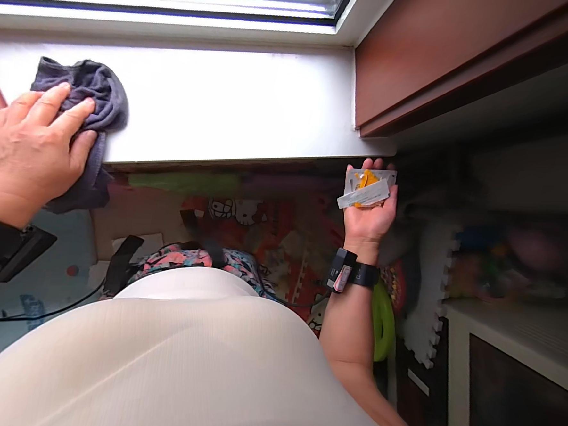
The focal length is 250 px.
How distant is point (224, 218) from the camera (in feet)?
4.395

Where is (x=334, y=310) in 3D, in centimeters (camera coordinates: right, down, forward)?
(8.5, 16.2, 41.0)

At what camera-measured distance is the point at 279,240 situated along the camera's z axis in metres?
1.421

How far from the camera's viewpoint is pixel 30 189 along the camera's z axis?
0.296m

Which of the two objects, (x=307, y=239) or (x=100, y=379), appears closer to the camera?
(x=100, y=379)

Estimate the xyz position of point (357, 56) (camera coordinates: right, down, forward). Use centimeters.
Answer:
(12.5, -26.4, 41.8)

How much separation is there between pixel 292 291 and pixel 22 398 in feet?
4.529

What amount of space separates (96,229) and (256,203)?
2.617 ft

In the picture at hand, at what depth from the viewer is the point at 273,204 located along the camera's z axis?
1.393 metres

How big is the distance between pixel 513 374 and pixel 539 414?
0.079 m

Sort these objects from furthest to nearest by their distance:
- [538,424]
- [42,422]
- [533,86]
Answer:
[538,424] → [533,86] → [42,422]

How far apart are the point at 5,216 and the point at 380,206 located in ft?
1.704

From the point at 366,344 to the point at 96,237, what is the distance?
1.364 m

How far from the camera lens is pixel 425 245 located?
81.5cm

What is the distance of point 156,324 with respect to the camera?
0.588 ft

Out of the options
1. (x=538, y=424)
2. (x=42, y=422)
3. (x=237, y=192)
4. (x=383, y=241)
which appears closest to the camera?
(x=42, y=422)

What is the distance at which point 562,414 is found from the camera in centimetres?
52.3

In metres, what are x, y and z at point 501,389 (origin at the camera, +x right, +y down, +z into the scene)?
(0.577, 0.469, 0.654)

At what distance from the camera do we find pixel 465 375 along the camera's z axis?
2.522ft

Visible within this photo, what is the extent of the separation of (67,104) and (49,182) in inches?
4.48

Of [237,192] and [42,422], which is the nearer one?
[42,422]

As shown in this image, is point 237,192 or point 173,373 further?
point 237,192

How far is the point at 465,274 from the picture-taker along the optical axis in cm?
88.1
